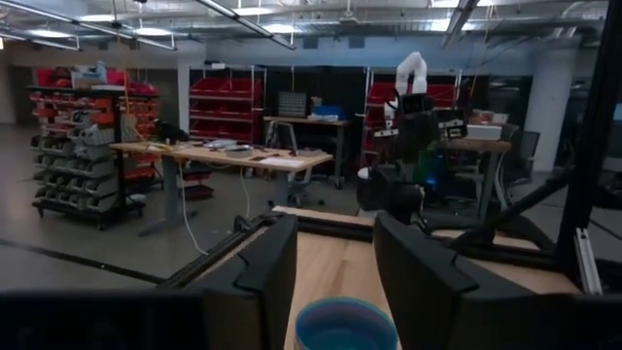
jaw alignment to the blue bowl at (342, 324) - 1.1 inches to the right, then 10.6 inches down
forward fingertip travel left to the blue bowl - 9.1 inches
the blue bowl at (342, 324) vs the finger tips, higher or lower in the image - lower
